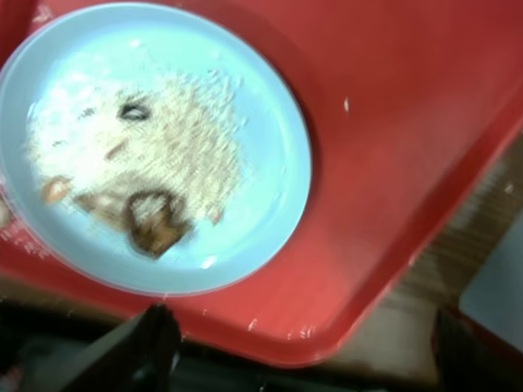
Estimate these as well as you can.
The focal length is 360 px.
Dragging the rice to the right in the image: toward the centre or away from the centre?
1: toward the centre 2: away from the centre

1

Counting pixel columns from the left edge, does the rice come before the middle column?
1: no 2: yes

2

